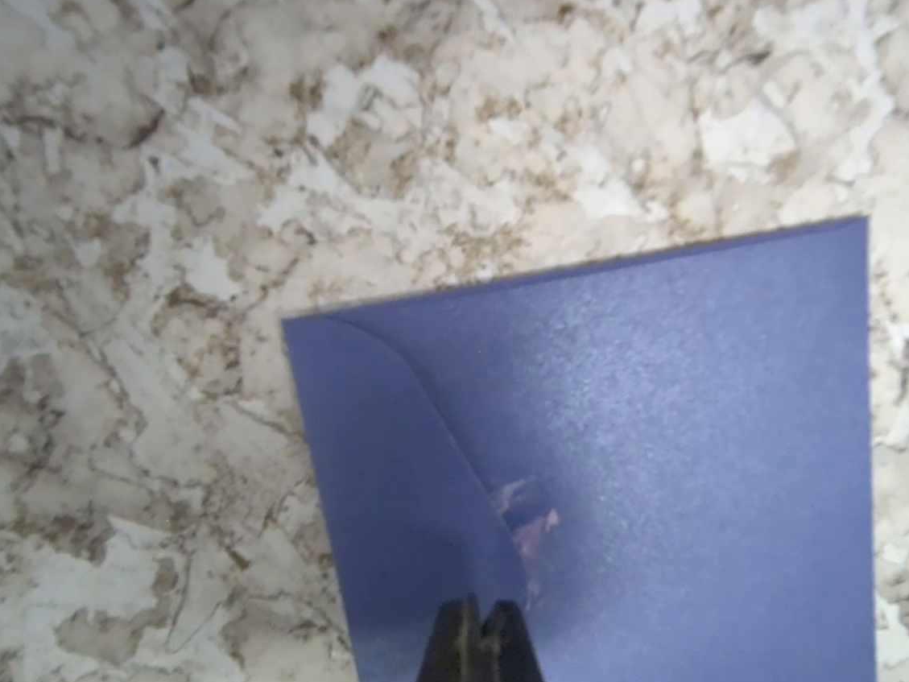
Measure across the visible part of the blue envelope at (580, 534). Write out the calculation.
True span ≈ 10.6 cm
Endpoints: (339, 577), (871, 484)
Span in pixels = √((871 - 339)² + (577 - 484)²) = 540 px
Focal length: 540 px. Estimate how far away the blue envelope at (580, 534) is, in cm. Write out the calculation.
Distance from the camera = focal length × true span / span in pixels = 540 × 10.6 / 540 = 10.6 cm
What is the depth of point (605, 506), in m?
0.105
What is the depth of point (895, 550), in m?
0.111
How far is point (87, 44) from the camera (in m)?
0.089
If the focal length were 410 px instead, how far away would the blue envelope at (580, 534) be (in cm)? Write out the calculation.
Distance from the camera = focal length × true span / span in pixels = 410 × 10.6 / 540 = 8.0 cm
